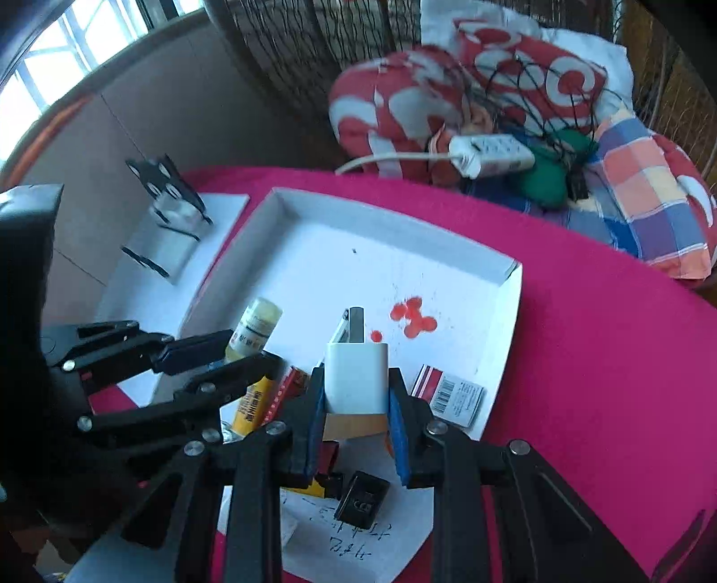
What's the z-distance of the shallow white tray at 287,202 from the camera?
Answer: 0.275 m
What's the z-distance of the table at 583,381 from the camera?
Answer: 0.185 m
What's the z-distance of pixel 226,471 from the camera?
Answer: 0.061 m
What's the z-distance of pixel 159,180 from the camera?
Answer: 0.251 m
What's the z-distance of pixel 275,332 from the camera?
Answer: 0.246 m
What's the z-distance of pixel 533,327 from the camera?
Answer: 0.215 m
